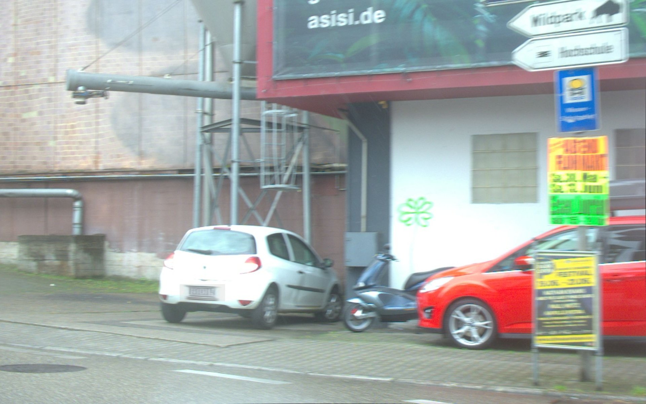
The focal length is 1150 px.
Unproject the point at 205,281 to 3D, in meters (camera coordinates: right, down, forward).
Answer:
(-1.65, 1.19, 16.52)

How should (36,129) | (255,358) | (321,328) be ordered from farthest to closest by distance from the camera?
1. (36,129)
2. (321,328)
3. (255,358)

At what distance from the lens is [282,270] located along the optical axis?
1681 cm

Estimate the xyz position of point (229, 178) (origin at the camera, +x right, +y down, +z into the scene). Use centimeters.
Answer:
(-209, -43, 2653)

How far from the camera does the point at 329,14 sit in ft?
53.5

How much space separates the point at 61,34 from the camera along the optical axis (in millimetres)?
28971

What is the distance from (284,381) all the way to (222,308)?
6.01 meters

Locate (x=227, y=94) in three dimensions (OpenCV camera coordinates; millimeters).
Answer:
(-1905, -2114, 23672)

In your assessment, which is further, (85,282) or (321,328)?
(85,282)

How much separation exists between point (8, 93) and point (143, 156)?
14.7 feet

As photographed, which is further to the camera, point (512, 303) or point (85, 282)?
point (85, 282)

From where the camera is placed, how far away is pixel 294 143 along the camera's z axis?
85.5ft

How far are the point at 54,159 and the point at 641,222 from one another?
18887mm

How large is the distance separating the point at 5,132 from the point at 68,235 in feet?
14.1

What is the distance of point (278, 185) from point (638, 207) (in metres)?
9.61

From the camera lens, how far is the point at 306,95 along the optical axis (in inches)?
647

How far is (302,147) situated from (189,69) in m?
4.40

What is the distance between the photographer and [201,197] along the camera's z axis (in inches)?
1061

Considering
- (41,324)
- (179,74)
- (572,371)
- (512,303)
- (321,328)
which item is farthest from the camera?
(179,74)

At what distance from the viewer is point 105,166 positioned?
28395 mm

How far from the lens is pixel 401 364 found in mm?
12492

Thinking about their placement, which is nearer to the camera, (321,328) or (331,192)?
(321,328)

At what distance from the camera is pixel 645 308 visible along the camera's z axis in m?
13.2
